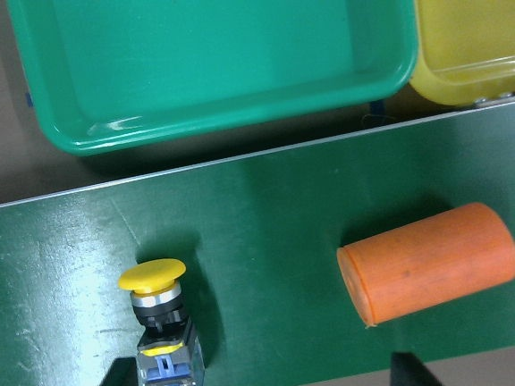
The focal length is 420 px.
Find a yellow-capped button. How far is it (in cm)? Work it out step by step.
Pixel: (150, 277)
Opposite edges: (119, 285), (185, 269)
Size in pixels = sqrt((185 - 119)^2 + (285 - 269)^2) = 68 px
Real size ≈ 3.8 cm
Depth = focal length * real size / size in pixels = 420 * 3.8 / 68 = 23.5 cm
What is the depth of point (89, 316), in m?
0.257
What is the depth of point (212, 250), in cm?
24.9
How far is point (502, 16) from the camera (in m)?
0.284
